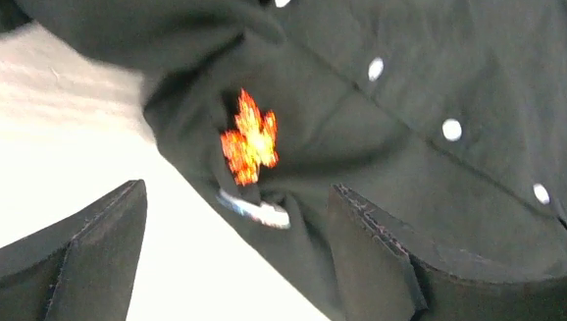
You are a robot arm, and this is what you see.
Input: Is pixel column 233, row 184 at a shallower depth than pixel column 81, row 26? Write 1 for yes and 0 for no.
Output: 0
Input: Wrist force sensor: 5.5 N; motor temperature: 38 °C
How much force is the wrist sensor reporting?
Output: The wrist sensor is reporting 5.5 N.
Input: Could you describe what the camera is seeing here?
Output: A dark piece of clothing is spread over a pale surface, with a row of light buttons running down it. A bright orange, leaf-shaped decoration sits on the cloth, with a small pale, shiny bar just below it. Two dark gripper fingers reach in from the bottom corners.
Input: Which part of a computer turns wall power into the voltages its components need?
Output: The power supply unit
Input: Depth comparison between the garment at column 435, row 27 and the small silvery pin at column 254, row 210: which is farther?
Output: garment
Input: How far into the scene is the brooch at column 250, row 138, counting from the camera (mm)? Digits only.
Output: 219
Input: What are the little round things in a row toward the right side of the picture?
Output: They look like pale buttons on the dark cloth.
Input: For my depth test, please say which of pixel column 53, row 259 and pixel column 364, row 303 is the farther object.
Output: pixel column 364, row 303
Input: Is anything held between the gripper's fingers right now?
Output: No, nothing gripped
